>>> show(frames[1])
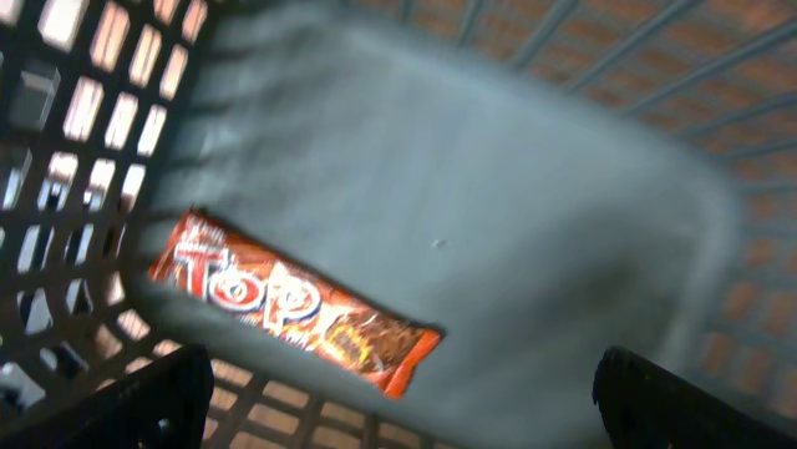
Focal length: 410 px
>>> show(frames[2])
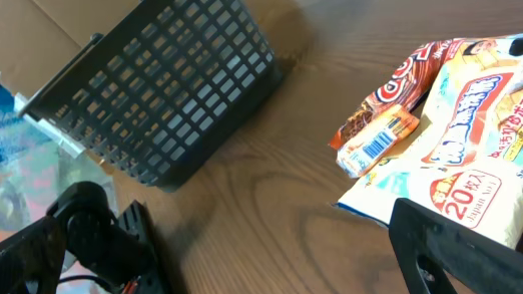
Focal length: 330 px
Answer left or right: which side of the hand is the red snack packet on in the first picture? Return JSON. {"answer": "left"}
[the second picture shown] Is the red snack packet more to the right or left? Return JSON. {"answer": "right"}
